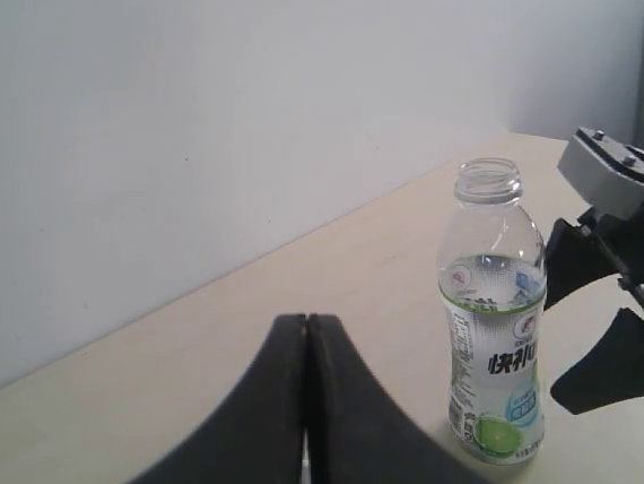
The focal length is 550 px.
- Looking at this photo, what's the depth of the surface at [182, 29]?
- 58 cm
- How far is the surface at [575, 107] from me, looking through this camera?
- 118 cm
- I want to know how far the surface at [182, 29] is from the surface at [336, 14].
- 22 cm
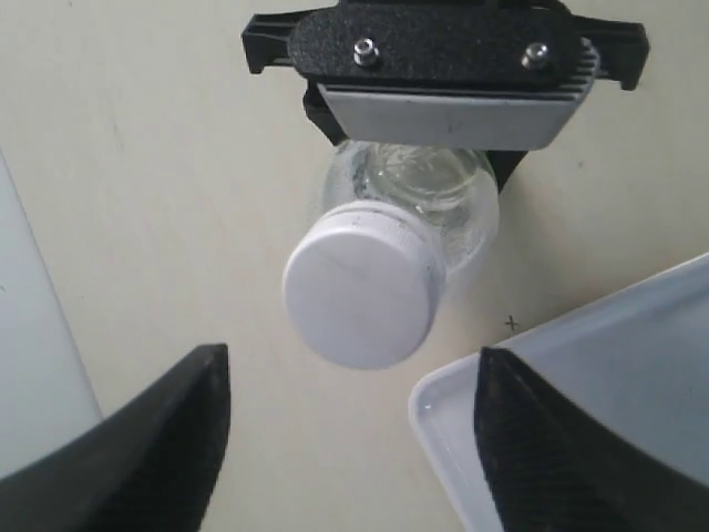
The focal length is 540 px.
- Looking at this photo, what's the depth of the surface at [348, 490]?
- 41 cm
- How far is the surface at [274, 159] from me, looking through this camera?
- 40 cm
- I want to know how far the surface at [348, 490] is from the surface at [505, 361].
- 34 cm
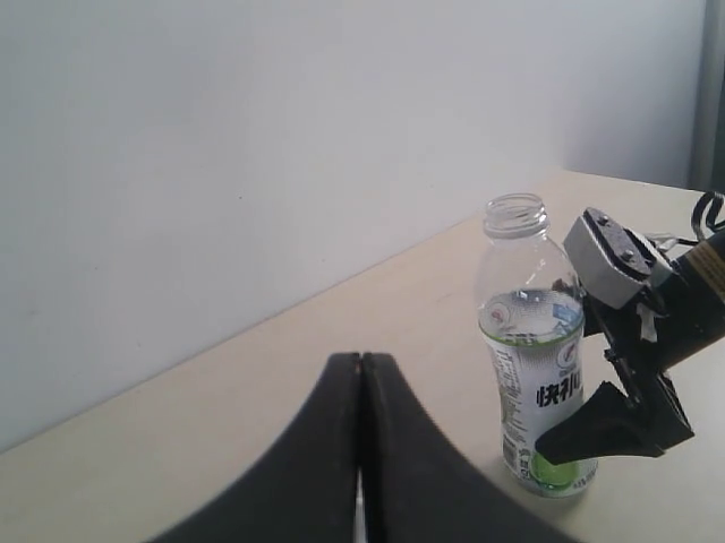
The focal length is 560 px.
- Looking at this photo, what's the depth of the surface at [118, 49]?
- 52 cm
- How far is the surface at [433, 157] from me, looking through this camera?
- 83 cm
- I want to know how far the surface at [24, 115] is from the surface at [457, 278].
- 52 cm
